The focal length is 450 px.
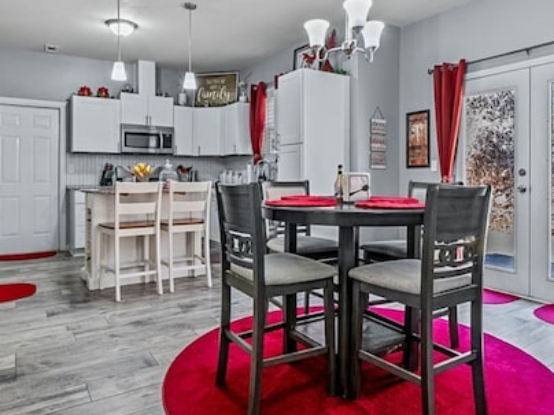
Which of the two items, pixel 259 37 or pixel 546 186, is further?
pixel 259 37

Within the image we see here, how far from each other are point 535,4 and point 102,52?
525 centimetres

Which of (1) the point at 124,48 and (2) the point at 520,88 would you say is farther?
(1) the point at 124,48

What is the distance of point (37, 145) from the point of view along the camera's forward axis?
612cm

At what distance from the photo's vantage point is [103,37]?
543 cm

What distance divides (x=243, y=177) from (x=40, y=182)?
272cm

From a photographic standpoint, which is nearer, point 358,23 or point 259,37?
point 358,23

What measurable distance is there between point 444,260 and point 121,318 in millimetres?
2479

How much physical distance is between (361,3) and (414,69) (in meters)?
2.34

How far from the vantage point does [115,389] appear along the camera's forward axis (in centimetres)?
229

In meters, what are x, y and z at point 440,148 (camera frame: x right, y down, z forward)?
(1.61, -0.58, 4.29)

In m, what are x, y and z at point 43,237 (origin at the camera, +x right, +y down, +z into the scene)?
(-3.13, 0.39, 6.23)

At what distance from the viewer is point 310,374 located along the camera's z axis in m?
2.40

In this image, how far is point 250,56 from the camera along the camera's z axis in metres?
6.30

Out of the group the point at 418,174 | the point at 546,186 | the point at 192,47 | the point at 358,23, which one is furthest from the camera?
the point at 192,47

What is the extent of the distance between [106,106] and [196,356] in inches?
182

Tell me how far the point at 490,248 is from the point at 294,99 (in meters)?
2.45

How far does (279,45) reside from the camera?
18.8ft

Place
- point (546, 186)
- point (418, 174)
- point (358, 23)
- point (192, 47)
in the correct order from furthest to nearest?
point (192, 47) > point (418, 174) > point (546, 186) > point (358, 23)

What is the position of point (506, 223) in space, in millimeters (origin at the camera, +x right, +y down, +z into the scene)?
(2074, 143, 3977)

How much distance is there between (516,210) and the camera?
152 inches

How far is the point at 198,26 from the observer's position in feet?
16.4

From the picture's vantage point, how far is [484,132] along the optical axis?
13.4 ft
